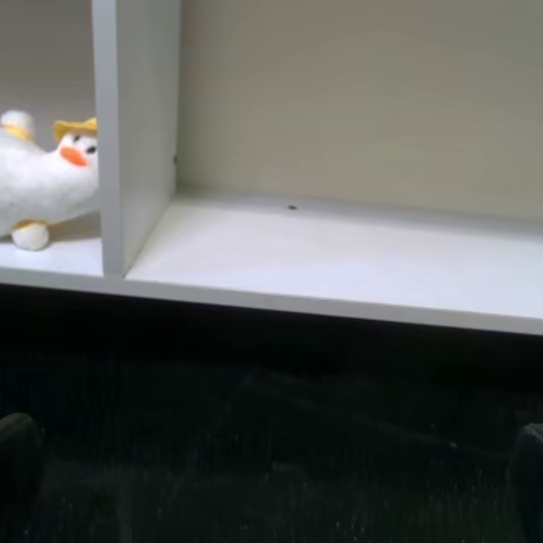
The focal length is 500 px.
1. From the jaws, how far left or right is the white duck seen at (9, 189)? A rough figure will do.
My estimate is 0.17m to the left.
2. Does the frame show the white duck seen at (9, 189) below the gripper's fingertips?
No.
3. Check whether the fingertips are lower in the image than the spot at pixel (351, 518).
No.
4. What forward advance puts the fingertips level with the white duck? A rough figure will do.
0.21m from the fingertips.
